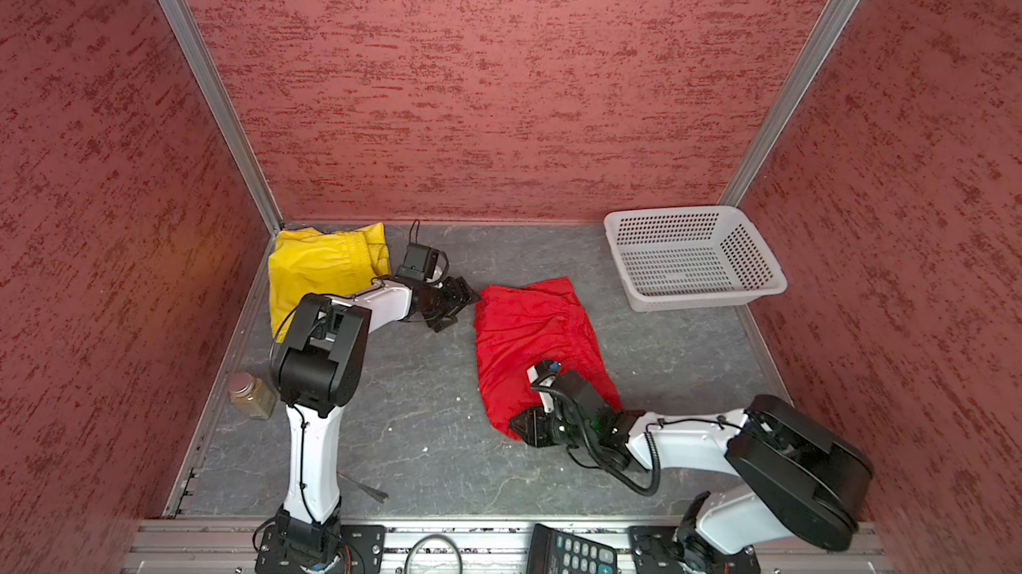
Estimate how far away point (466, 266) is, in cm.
115.3
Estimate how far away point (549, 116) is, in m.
1.020
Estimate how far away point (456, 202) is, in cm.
120.6
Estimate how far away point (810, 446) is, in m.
0.487
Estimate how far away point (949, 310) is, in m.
0.659
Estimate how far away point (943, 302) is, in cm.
67.0
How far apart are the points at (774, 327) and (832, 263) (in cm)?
22.4
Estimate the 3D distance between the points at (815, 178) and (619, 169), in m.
0.395
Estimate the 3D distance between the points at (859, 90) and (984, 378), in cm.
50.8
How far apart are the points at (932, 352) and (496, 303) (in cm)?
71.6
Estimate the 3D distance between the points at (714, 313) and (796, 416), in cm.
62.6
